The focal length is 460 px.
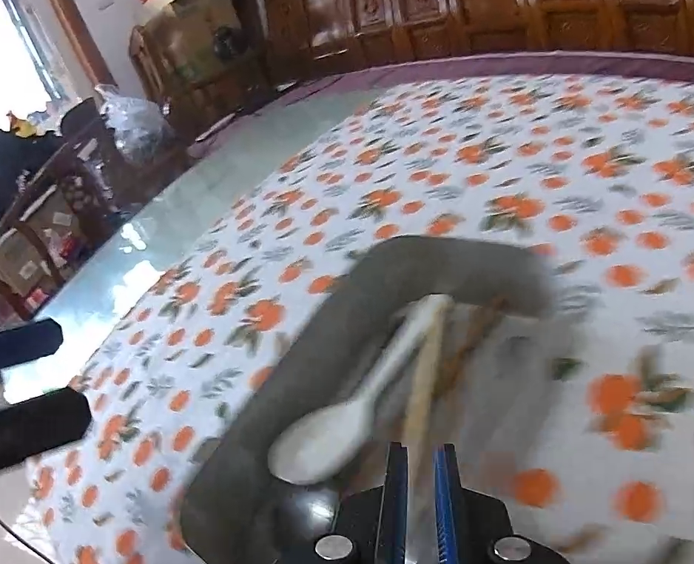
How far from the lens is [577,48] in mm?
1027

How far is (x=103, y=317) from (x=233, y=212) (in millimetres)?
220

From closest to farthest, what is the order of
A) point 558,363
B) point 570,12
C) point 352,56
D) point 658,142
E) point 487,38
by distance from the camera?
point 558,363 < point 658,142 < point 570,12 < point 487,38 < point 352,56

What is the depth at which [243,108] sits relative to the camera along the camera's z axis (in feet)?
5.852

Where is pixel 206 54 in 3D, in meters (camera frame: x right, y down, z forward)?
(-0.633, -0.989, 1.734)

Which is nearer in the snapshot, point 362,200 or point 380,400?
point 380,400

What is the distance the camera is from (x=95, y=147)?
156.8 cm

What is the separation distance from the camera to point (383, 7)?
1409 mm

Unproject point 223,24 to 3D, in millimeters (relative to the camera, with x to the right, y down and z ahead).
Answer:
(-590, -1163, 1764)

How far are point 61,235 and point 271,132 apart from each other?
3.382ft

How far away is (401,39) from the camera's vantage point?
4.681 ft

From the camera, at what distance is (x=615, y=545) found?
5.61 inches

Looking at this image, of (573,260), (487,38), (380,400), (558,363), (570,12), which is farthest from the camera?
(487,38)

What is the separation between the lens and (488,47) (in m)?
1.222

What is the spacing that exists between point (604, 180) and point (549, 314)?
0.563 feet

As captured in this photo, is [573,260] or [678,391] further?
[573,260]

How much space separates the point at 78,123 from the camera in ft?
3.554

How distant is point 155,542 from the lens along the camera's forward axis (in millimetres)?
241

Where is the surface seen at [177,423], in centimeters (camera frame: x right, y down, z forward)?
(-13.1, 10.1, 31.8)

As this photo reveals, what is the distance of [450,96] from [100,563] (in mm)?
689

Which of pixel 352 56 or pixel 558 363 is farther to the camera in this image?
pixel 352 56

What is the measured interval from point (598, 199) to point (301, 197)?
326 millimetres

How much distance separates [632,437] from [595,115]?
1.310ft
